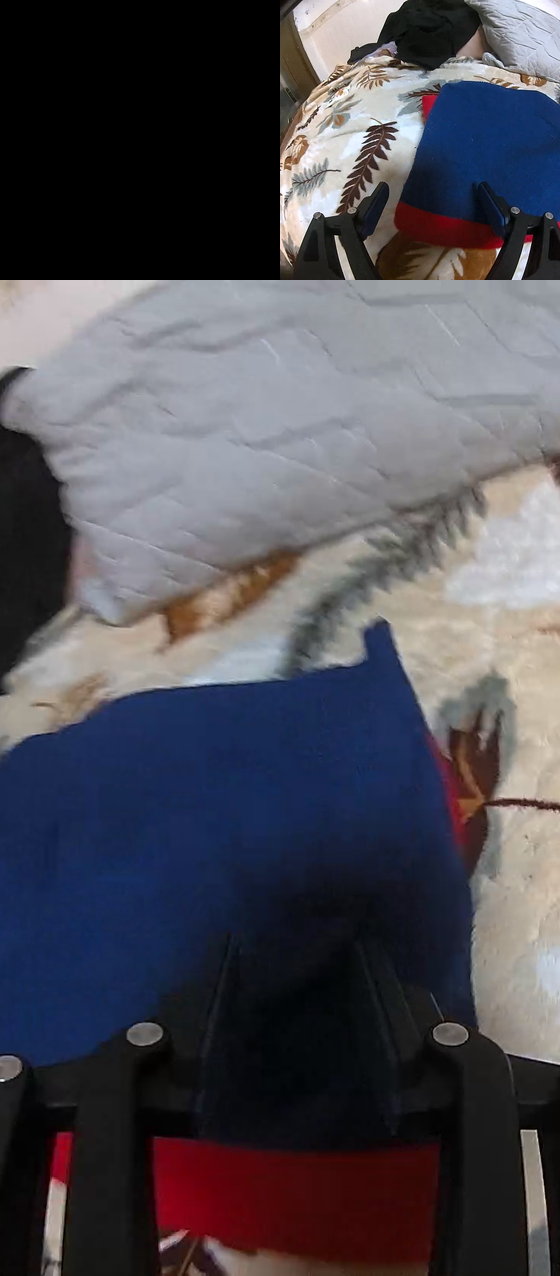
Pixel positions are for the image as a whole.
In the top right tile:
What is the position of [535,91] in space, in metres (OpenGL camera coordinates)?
(0.247, 0.113, -0.190)

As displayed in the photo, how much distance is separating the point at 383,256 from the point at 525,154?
20.6 cm

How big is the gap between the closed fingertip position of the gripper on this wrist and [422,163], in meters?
0.022

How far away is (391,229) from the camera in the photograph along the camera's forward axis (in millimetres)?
123

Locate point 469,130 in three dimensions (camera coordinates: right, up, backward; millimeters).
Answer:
(59, 12, -150)

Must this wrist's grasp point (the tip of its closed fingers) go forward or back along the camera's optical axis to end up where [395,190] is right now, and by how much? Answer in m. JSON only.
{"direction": "forward", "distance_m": 0.026}

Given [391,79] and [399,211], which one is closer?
[399,211]

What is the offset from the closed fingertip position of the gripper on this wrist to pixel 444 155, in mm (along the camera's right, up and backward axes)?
(14, 27, -7)

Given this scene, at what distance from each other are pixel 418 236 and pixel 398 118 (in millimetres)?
190

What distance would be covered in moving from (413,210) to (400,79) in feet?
1.106

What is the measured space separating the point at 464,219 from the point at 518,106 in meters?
0.187

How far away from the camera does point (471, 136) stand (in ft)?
0.477

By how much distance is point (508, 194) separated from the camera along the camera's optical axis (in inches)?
4.02

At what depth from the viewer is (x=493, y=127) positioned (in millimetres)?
148

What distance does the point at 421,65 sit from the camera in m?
0.349

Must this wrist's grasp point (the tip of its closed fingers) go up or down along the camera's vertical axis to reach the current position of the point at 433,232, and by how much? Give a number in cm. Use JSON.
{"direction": "down", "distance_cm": 3.7}

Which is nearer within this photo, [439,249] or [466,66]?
[439,249]

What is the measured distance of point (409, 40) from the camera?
36.4cm

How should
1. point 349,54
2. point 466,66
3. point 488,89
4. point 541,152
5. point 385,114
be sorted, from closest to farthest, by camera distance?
point 541,152
point 488,89
point 385,114
point 466,66
point 349,54

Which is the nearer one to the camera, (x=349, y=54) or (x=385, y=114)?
(x=385, y=114)

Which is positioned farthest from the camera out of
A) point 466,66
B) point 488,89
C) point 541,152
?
point 466,66

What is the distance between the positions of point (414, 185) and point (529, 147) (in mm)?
145

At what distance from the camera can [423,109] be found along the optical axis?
18.9cm

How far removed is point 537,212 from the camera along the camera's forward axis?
0.261 ft

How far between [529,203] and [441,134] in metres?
0.126

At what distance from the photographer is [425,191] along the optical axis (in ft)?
0.376

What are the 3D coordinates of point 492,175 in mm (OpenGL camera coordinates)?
(74, -36, -117)
